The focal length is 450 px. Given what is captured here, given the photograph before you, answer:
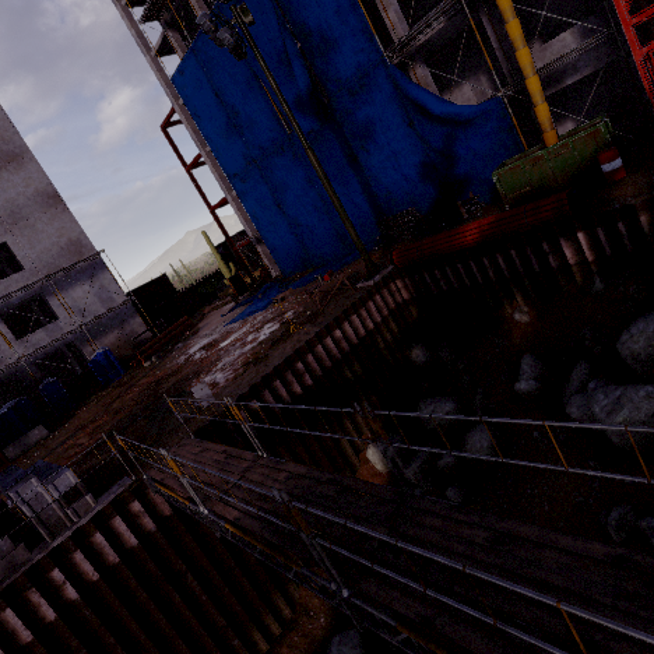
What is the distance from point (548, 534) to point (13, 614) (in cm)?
1105

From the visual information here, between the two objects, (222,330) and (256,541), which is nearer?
(256,541)

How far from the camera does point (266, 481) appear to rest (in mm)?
8135

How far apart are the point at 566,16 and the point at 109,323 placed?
109 ft

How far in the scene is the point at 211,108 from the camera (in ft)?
94.3

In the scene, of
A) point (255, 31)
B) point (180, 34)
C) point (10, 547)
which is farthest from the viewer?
point (180, 34)

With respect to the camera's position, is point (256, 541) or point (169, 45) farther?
point (169, 45)

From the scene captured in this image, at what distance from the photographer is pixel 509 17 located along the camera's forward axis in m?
14.7

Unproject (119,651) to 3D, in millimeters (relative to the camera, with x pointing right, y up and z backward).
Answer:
(-4850, -7545, -10993)

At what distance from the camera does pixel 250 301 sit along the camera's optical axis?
103 ft

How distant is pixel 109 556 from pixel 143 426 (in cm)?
563

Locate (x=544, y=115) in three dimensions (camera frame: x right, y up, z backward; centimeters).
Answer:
(764, 746, -1525)

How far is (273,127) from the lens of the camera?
26048 millimetres

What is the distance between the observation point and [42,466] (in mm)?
13131

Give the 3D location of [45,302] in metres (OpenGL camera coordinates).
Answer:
(-21.73, 1.96, -34.38)

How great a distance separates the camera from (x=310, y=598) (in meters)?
13.7

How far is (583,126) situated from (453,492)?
1305 centimetres

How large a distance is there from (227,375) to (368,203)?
1318cm

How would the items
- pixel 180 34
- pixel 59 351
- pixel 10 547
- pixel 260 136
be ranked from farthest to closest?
pixel 59 351 > pixel 180 34 > pixel 260 136 > pixel 10 547

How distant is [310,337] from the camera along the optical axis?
15490mm

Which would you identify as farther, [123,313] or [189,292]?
[189,292]

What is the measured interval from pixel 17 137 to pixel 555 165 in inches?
1366

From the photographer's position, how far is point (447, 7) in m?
16.6
